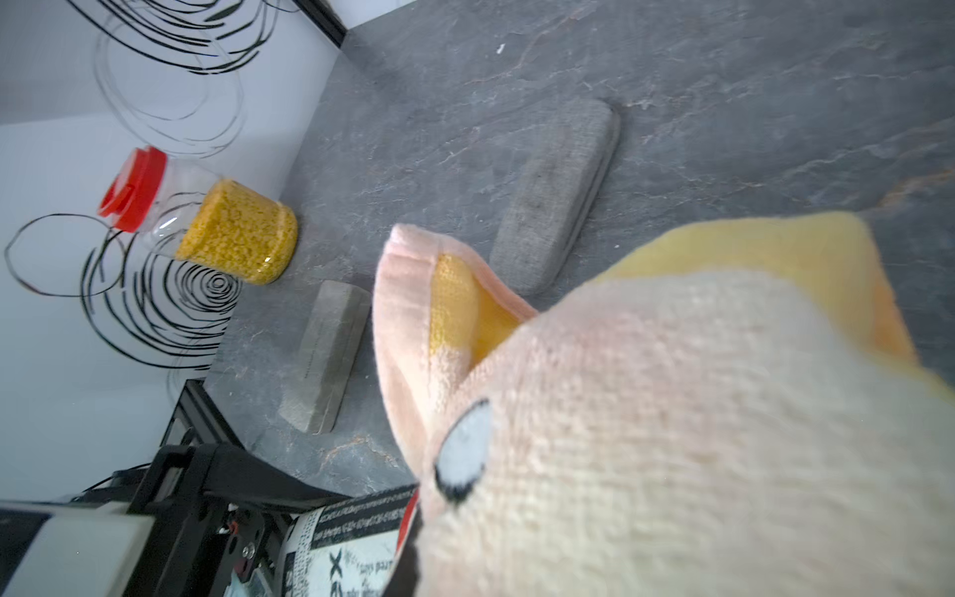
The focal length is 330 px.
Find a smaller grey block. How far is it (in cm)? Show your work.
Pixel: (327, 356)
Endpoints: (298, 348), (352, 367)
Size in pixels = √((352 − 298)² + (367 − 348)²) = 57 px
Physical size ≈ 7.1 cm
Depth = focal length × physical size ÷ size in pixels = 330 × 7.1 ÷ 57 = 41.1 cm
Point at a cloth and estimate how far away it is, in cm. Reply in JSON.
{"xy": [672, 439], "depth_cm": 4.8}
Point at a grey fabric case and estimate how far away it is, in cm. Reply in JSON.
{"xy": [558, 197], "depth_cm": 26.4}
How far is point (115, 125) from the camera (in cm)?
51.4
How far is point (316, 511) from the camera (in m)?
0.163
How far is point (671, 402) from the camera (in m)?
0.050
